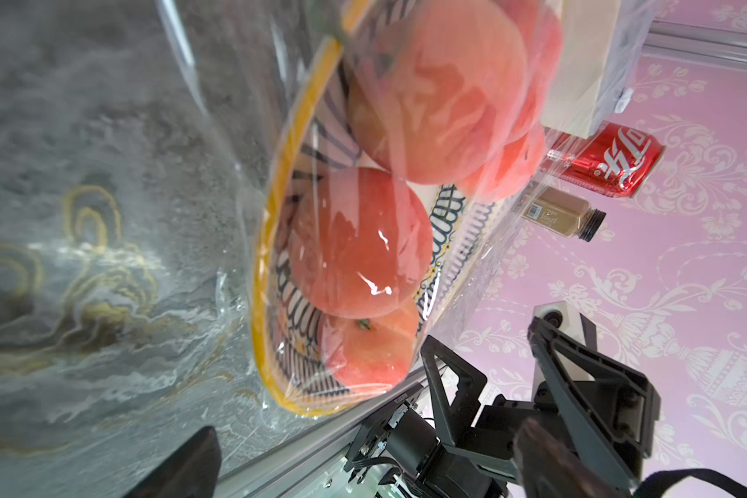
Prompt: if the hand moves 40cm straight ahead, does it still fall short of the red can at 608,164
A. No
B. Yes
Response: A. No

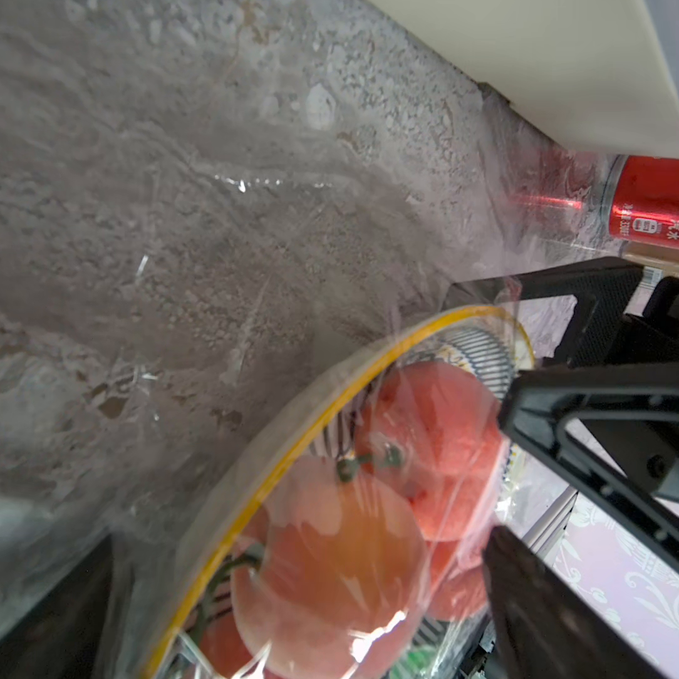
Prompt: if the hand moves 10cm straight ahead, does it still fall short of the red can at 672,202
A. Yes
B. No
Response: A. Yes

